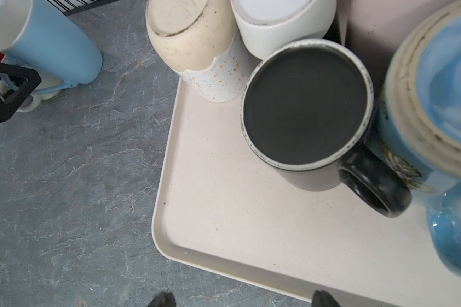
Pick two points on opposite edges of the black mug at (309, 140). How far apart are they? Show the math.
Actual size ≈ 6.4 cm
Opposite edges: (260, 158), (371, 119)
Apparent size = sqrt((371 - 260)^2 + (158 - 119)^2) = 118 px
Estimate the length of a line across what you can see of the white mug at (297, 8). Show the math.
Actual size ≈ 7.2 cm
Opposite edges: (232, 8), (335, 8)
Apparent size = 335 - 232 = 103 px
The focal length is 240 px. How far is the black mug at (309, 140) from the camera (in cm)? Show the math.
Distance = focal length * actual size / apparent size = 240 * 6.4 / 118 = 13.0 cm
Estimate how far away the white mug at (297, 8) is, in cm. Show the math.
Distance = focal length * actual size / apparent size = 240 * 7.2 / 103 = 16.8 cm
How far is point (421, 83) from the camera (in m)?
0.10
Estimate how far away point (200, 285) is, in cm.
25.1
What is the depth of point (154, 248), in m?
0.28
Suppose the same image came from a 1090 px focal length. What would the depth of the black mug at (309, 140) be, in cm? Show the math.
Distance = focal length * actual size / apparent size = 1090 * 6.4 / 118 = 59.1 cm
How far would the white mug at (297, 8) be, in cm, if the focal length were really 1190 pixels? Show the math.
Distance = focal length * actual size / apparent size = 1190 * 7.2 / 103 = 83.2 cm
